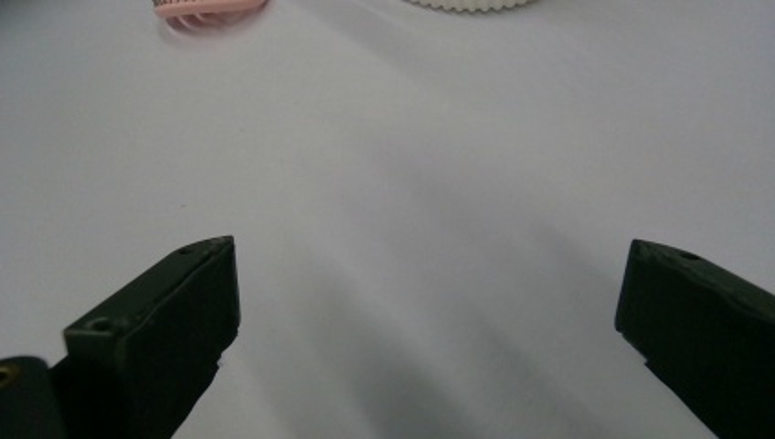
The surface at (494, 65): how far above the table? 0.0 centimetres
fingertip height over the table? 3.8 centimetres
